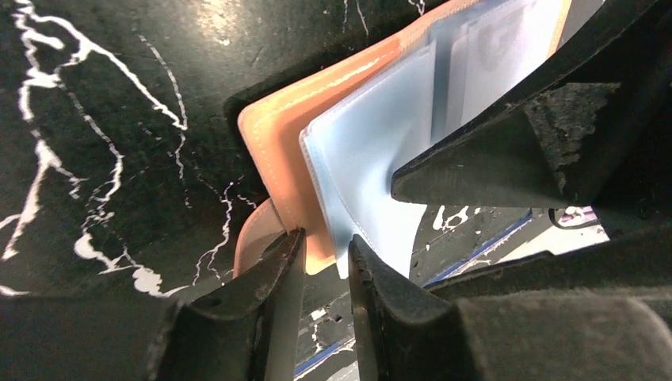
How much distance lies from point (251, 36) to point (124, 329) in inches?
3.23

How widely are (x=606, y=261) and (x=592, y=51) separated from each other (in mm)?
65

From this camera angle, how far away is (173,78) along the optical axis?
0.087 m

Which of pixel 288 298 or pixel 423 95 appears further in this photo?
pixel 423 95

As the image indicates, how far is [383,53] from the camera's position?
112 millimetres

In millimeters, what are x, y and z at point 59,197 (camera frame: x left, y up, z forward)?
(71, -1, 89)

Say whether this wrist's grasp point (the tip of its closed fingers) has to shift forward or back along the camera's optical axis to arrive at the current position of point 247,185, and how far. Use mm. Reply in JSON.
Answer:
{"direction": "back", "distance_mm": 28}

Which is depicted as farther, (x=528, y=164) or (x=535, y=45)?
(x=535, y=45)

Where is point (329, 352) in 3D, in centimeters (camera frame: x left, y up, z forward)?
(0.1, -12.0, 26.0)

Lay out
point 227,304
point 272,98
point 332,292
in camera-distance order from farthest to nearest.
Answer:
point 332,292
point 272,98
point 227,304

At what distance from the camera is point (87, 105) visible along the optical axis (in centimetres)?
8.1

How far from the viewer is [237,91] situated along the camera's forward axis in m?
0.099

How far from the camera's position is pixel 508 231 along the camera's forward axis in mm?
340

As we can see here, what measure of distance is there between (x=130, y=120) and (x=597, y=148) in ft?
0.471

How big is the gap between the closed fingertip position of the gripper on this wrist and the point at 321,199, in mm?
30

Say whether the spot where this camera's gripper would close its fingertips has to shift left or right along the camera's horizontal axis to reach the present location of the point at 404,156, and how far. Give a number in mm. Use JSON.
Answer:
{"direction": "right", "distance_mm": 34}

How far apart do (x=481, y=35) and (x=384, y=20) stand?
0.039 meters

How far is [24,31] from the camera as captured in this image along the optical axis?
0.067m

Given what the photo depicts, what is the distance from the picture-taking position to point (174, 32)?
0.082 metres

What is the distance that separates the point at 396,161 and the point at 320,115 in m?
0.051

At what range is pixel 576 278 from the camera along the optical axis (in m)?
0.067

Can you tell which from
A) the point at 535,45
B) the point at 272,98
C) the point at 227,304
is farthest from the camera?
the point at 535,45

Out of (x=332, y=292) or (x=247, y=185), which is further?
(x=332, y=292)

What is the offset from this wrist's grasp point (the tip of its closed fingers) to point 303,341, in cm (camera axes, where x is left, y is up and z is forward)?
(1.6, -8.2, 8.2)

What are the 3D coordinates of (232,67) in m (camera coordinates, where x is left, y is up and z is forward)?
(0.027, 0.035, 0.094)

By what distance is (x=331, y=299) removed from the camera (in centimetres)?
21.4

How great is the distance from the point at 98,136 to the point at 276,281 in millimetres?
58
